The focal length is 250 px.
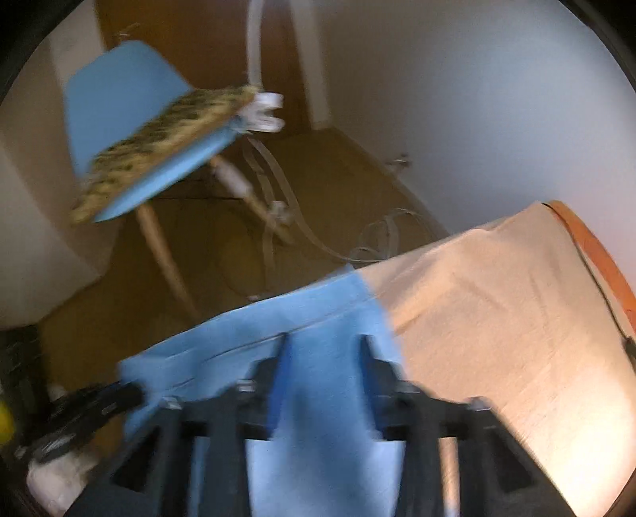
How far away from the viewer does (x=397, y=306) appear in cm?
17.8

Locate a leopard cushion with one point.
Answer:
(158, 131)

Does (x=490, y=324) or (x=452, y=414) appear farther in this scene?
(x=490, y=324)

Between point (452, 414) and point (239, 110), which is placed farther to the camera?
point (239, 110)

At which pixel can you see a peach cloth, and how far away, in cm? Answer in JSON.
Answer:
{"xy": [496, 302], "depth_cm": 16.8}

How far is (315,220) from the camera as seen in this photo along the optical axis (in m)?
0.72

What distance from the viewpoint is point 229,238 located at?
0.76m

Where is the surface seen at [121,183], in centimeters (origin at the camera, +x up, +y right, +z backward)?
(13.2, -29.7, -26.1)

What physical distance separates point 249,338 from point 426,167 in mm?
632

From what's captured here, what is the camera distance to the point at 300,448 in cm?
11.9

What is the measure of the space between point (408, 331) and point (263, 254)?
0.57 meters

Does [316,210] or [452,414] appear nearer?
[452,414]

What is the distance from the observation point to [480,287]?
0.18 m

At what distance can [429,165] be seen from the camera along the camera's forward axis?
0.57 metres

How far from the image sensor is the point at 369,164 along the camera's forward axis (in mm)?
818

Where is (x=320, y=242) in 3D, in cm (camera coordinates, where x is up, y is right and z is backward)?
(8.0, 0.3, -66.9)

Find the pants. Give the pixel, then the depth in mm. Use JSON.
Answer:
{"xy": [318, 325], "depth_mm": 170}

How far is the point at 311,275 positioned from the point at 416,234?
0.30 m

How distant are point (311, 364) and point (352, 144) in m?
0.98

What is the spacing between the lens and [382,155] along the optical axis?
768 mm
